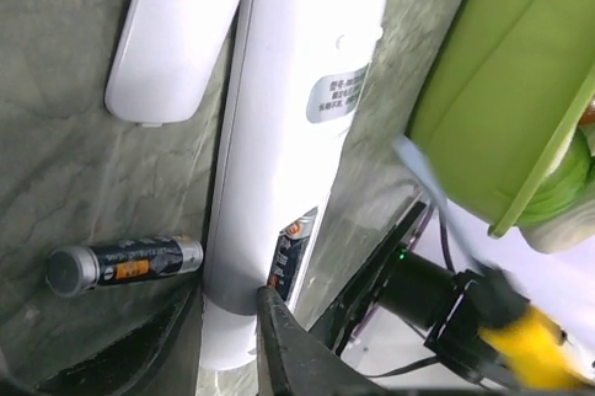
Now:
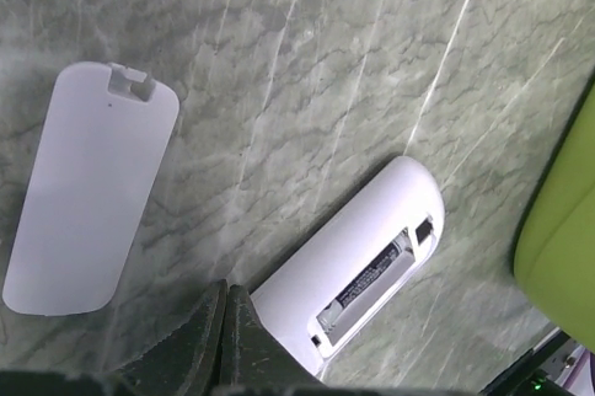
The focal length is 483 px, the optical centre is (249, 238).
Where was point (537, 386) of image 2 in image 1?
[401, 256]
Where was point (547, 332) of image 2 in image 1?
[406, 207]
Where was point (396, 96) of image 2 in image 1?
out of view
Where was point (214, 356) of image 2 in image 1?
on the gripper
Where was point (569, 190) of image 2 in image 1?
[470, 54]
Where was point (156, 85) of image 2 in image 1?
out of view
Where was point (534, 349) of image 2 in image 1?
[396, 224]
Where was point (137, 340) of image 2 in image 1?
[134, 187]
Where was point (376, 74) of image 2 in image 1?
out of view
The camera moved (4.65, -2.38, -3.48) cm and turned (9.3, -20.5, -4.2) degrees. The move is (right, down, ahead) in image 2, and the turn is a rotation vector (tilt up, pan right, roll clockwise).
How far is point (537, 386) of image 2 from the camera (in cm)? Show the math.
Same point in image 1: (401, 256)
Lens distortion: small
Without the rotation = (401, 256) rotated by (-9.3, 20.5, 4.2) degrees = (628, 370)
Parallax in x = 628 - 537 = 91 px
Pixels from centre = 628 - 249 = 379 px
Depth = (focal length * move right - pixels from centre * move ahead) / parallax = (483 * 4.65 - 379 * (-3.48)) / 91 = (2245.95 - (-1318.92)) / 91 = 3564.87 / 91 = 39.2 cm
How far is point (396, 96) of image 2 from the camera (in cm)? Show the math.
Same point in image 1: out of view, so can't triangulate
Depth by eye ~ 16.4 cm
